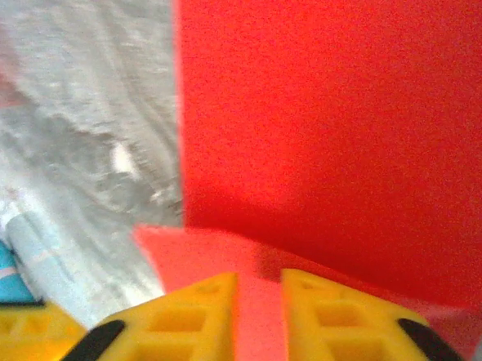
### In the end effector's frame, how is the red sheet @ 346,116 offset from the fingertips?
right: 0.8 in; up: 2.0 in; forward: 0.2 in

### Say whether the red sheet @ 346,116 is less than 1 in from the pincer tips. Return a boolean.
false

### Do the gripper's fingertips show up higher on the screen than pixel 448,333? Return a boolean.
true

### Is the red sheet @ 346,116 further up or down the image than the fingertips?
up

